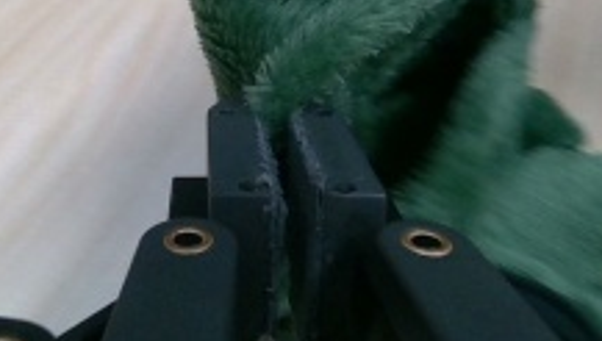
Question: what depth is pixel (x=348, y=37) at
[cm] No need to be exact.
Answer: about 10 cm

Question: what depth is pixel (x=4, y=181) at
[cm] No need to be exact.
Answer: about 22 cm

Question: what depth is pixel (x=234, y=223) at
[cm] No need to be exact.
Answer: about 8 cm

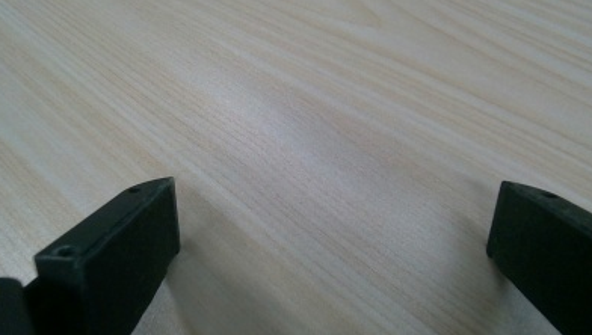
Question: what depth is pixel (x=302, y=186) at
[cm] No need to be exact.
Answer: about 11 cm

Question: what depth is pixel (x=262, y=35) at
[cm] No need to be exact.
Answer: about 14 cm

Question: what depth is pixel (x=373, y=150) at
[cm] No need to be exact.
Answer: about 11 cm

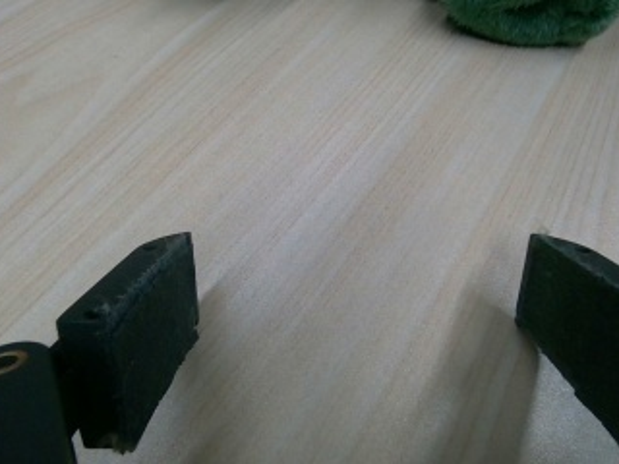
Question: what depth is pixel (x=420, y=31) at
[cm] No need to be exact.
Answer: about 15 cm

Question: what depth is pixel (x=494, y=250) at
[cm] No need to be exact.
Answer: about 11 cm

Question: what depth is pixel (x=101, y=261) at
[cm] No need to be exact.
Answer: about 11 cm

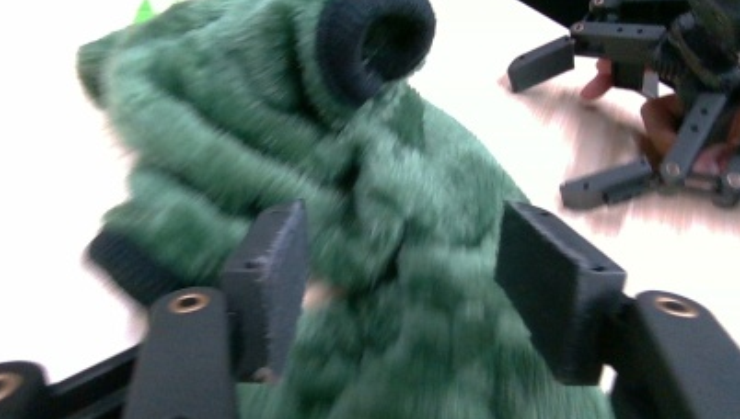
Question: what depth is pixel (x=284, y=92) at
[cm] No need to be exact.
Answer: about 13 cm

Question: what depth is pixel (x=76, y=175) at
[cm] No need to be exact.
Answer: about 15 cm

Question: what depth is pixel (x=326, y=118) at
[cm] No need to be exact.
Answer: about 14 cm

